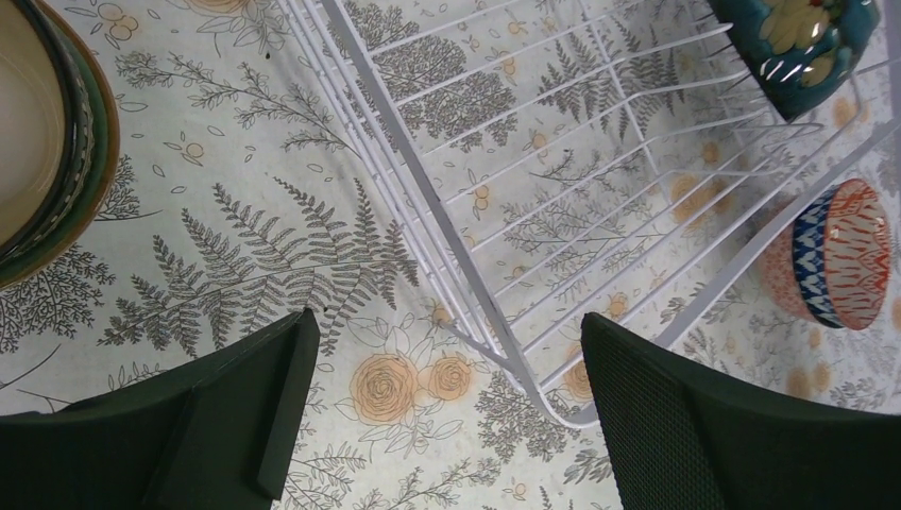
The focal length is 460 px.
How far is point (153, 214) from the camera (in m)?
0.22
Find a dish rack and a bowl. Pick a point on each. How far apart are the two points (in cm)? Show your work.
Dish rack: pixel (752, 119), depth: about 42.4 cm
Bowl: pixel (859, 234), depth: about 36.0 cm
Gap across the image: about 11.9 cm
Depth gap = 42.4 - 36.0 = 6.4 cm
Straight-line distance = sqrt(gap across the image^2 + depth gap^2) = sqrt(11.9^2 + 6.4^2) = 13.5 cm
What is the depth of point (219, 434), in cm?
8.7
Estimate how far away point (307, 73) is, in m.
0.25
